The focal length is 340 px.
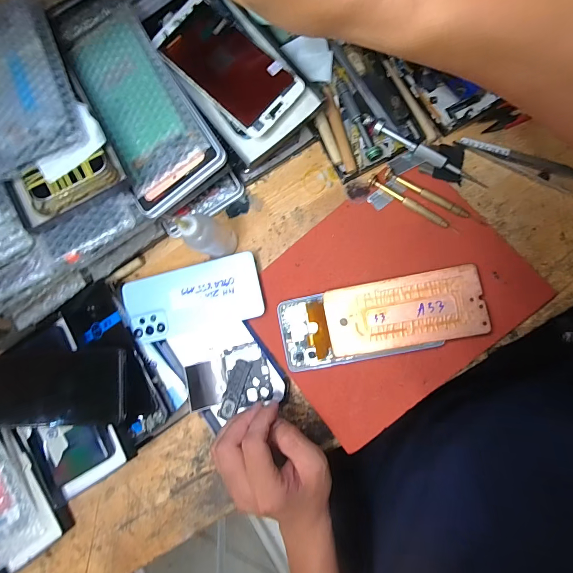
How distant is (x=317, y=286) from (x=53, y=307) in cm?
30.0

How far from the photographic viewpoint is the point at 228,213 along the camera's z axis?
393 millimetres

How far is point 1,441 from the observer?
404 millimetres

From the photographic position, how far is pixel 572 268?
0.323 m

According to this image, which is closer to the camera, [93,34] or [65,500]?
[93,34]

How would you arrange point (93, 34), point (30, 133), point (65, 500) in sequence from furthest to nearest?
point (65, 500) > point (93, 34) > point (30, 133)

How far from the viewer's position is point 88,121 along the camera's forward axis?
29.4 cm

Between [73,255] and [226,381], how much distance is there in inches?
7.72

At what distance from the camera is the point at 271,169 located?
38.6cm

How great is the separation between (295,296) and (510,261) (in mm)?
217

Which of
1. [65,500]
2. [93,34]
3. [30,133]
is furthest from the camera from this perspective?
[65,500]

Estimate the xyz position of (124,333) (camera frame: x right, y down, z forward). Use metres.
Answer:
(-0.177, 0.049, 0.384)

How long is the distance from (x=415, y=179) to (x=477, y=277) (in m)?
0.117

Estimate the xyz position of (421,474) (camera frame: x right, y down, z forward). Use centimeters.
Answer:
(13.9, 19.1, 35.8)

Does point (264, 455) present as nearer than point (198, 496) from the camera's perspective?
Yes

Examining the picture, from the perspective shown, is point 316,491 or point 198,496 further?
point 198,496

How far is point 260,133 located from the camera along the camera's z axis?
0.335 metres

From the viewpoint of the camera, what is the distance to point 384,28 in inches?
6.24

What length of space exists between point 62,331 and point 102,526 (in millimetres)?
218

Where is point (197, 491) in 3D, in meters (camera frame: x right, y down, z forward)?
(-0.094, 0.217, 0.380)

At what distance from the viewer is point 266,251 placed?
15.06 inches

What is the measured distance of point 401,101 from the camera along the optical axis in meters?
0.346

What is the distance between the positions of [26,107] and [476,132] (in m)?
0.429
